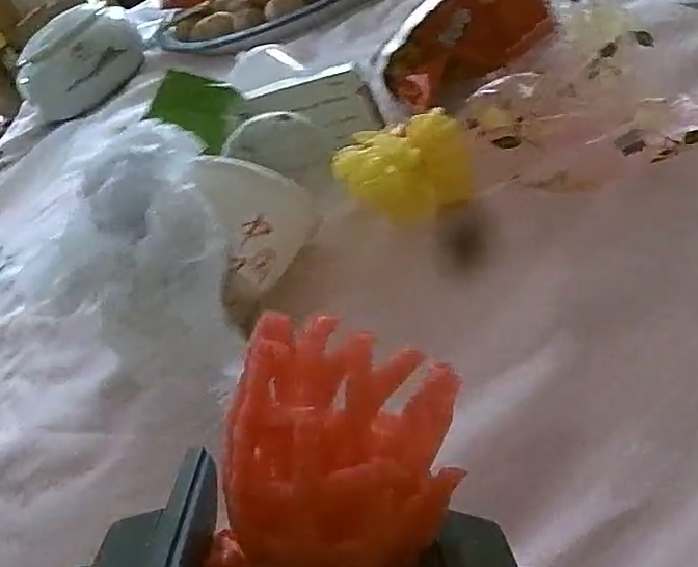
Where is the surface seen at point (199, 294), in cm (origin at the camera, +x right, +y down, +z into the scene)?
(-5.3, 0.4, 22.4)

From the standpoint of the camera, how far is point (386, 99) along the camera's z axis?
0.36 m

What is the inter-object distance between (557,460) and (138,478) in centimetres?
15.9

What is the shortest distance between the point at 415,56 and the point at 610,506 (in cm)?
23.4

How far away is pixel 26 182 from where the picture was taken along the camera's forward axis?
0.52 metres

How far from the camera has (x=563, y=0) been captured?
1.204 ft

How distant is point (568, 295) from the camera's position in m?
0.22

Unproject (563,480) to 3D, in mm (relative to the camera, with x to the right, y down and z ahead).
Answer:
(63, 56, 172)

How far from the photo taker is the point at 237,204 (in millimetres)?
245

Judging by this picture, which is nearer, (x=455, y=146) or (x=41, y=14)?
(x=455, y=146)

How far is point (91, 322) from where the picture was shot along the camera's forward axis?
0.32 metres

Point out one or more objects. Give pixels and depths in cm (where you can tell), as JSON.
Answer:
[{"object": "yellow net", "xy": [408, 166]}, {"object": "paper cup", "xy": [268, 223], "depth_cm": 24.7}, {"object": "orange plastic net", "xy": [336, 462]}, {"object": "red snack bag", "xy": [471, 26], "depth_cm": 30.4}]

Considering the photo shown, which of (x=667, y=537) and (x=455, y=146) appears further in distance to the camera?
(x=455, y=146)

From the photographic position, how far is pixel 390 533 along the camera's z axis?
0.09 meters

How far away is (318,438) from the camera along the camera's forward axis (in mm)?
91

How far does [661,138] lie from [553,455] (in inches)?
4.60

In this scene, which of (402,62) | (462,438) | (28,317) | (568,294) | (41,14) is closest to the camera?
(462,438)

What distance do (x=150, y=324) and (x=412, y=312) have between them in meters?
0.10
